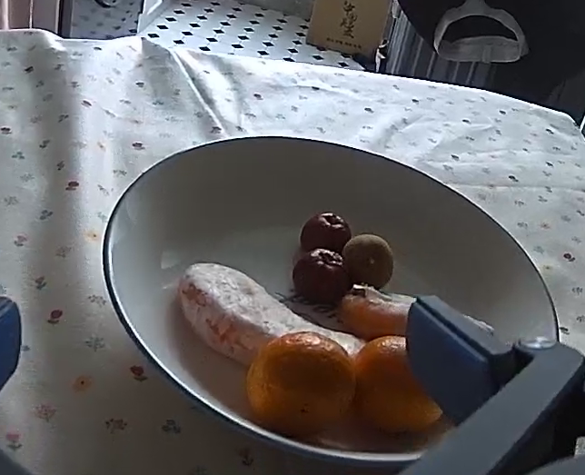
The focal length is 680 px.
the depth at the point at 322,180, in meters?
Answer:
Around 0.365 m.
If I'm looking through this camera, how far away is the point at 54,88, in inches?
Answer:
16.2 in from the camera.
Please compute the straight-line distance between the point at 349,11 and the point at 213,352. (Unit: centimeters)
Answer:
Around 230.8 cm, point to point.
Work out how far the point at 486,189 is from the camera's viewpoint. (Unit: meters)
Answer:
Around 0.451 m.
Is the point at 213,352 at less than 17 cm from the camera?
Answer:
No
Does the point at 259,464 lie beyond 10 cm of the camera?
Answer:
Yes
